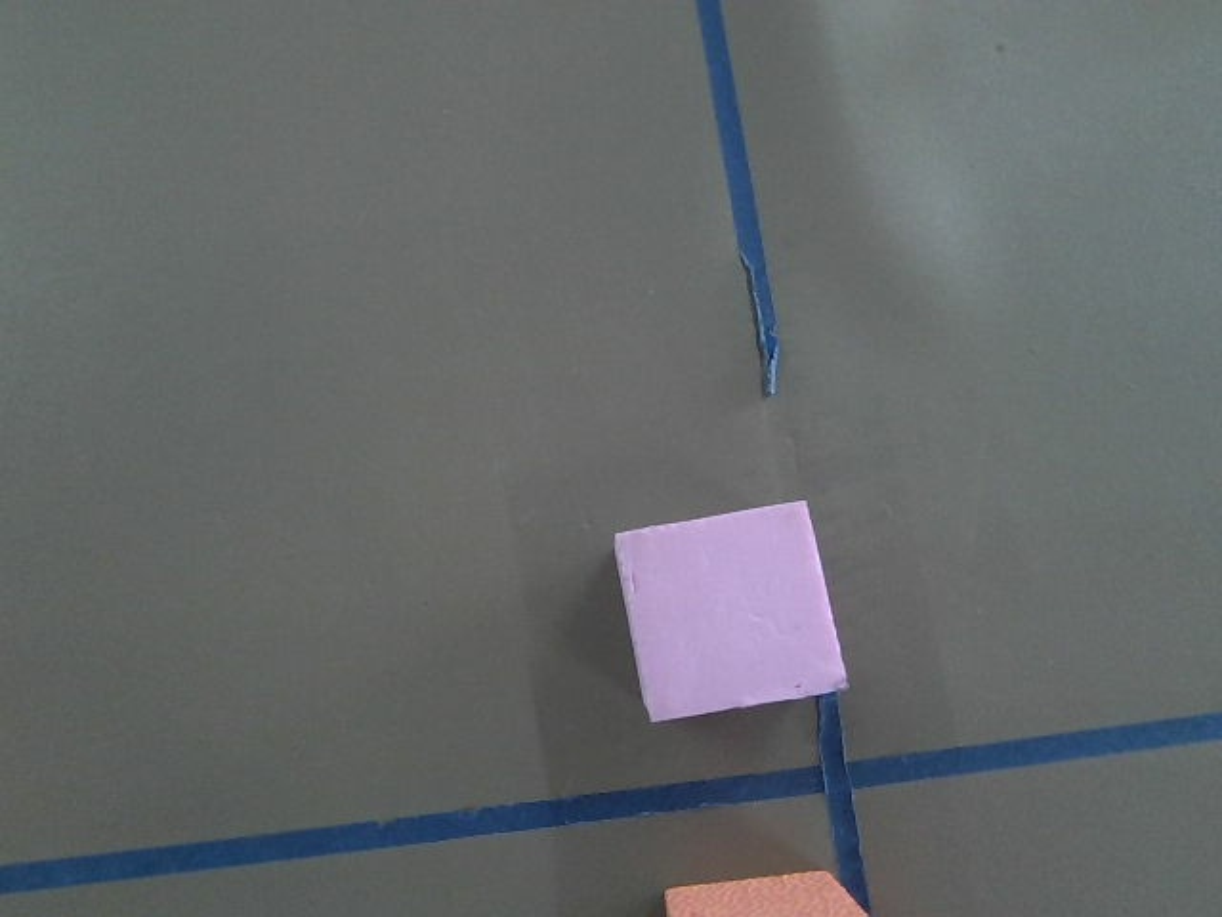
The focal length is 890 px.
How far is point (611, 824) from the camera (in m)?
0.32
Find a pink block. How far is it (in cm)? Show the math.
Location: (732, 625)
Edge pixels: (630, 631), (825, 593)
Span in pixels = √((825 - 630)² + (631 - 593)²) = 199 px
Actual span ≈ 6.2 cm
Depth = focal length × actual span / span in pixels = 890 × 6.2 / 199 = 27.7 cm
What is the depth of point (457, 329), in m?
0.35
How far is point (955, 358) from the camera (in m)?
0.35
